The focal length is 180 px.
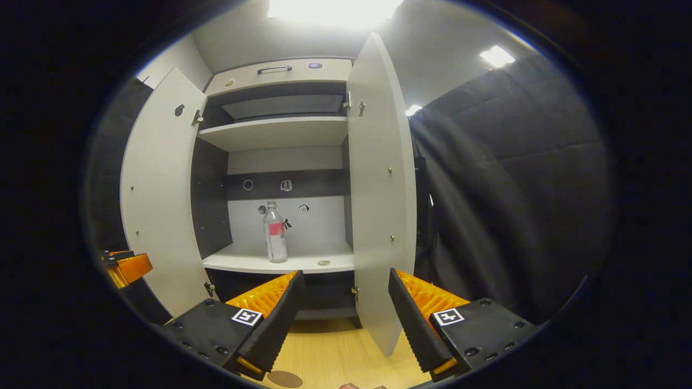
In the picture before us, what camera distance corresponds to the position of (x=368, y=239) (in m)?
0.34

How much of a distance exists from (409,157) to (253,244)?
0.69 m

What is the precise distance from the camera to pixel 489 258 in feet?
2.19

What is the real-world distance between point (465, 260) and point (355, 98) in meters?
1.14

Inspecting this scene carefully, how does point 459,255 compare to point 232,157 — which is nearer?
point 232,157

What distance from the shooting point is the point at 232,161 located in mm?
619

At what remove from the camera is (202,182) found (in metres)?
0.43

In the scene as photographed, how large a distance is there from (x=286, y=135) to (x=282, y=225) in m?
0.33

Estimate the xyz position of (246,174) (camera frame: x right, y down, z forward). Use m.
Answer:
(-0.412, -0.096, 0.635)

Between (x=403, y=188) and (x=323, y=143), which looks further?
(x=323, y=143)

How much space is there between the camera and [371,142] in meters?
0.30

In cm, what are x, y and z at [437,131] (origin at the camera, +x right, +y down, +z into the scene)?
(65.9, -51.7, 106.5)

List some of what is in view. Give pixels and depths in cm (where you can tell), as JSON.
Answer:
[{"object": "bottle", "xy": [274, 231], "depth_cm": 44.6}, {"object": "coaster", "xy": [285, 378]}]

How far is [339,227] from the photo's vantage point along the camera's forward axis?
717mm

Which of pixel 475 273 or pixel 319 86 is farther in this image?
pixel 475 273

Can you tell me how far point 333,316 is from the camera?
523 millimetres

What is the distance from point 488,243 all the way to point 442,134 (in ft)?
2.83

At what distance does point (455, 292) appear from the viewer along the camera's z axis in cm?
84.4
